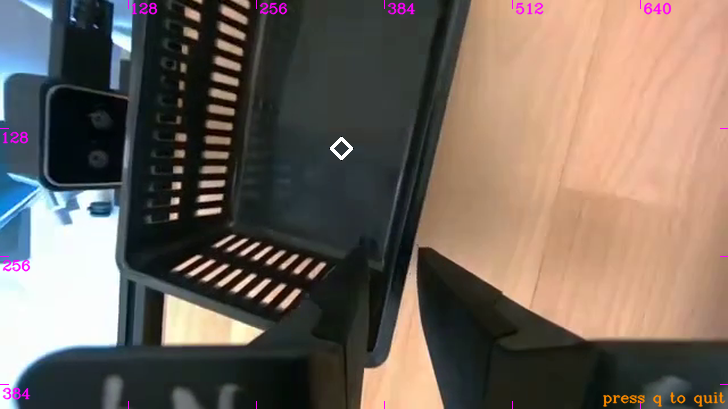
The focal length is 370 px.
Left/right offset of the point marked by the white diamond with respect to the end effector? Probably 0.8 inches left.
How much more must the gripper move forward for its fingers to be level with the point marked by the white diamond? The point marked by the white diamond: 2.4 inches.
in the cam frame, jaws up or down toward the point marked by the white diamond Needs to go up.
